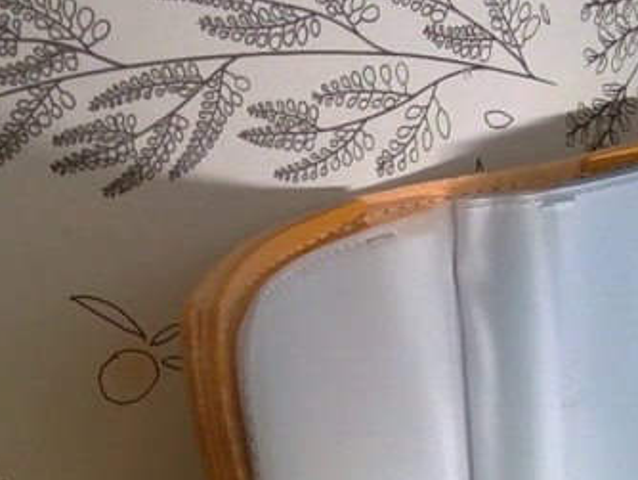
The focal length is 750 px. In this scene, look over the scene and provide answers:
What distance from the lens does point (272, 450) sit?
3.89 inches

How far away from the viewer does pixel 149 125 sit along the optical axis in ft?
0.318

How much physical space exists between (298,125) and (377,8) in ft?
0.072

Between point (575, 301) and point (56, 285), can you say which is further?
point (575, 301)

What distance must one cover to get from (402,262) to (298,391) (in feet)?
0.082

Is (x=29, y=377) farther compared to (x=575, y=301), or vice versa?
(x=575, y=301)

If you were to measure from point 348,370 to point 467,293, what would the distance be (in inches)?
0.98

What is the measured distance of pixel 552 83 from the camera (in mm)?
139

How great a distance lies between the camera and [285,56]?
0.107 meters

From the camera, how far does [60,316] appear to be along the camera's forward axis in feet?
0.305

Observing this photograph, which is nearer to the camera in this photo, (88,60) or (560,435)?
(88,60)

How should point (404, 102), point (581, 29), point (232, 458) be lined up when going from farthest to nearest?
point (581, 29)
point (404, 102)
point (232, 458)

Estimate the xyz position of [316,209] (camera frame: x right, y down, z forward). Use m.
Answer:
(-0.001, -0.004, 0.113)

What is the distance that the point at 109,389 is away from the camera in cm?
9.8

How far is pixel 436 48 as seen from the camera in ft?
0.402

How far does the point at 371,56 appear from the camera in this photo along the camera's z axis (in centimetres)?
11.5

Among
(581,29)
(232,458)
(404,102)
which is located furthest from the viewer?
(581,29)

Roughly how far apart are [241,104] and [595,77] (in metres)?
0.074

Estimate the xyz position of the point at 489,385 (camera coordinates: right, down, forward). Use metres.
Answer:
(0.028, 0.024, 0.124)

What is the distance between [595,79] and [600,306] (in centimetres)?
4.3

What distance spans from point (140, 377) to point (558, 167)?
0.274 ft

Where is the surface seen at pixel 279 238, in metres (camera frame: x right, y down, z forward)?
(-0.006, 0.000, 0.105)

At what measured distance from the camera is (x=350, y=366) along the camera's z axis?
10.8 cm
